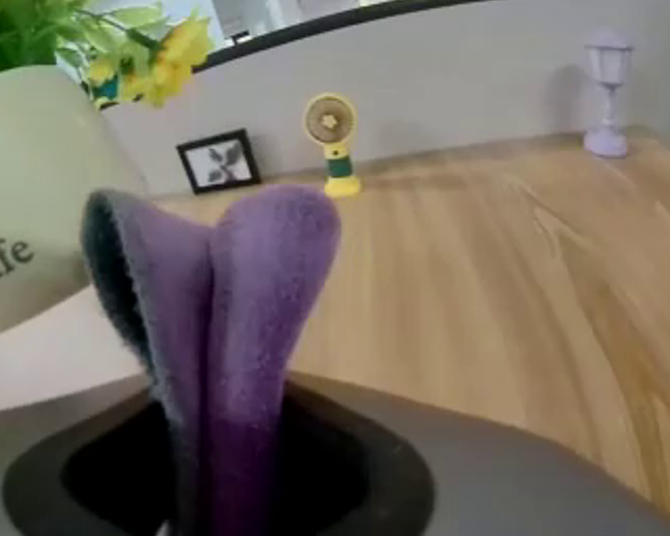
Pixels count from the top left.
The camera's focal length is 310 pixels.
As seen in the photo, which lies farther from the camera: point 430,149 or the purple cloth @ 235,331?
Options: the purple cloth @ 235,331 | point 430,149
point 430,149
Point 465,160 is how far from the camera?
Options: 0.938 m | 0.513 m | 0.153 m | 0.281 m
0.513 m
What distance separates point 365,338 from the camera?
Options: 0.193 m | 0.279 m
0.279 m
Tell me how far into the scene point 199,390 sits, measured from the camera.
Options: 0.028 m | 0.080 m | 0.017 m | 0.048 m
0.080 m
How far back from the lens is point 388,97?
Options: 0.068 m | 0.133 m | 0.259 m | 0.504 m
0.504 m
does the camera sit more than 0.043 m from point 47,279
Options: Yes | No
Yes
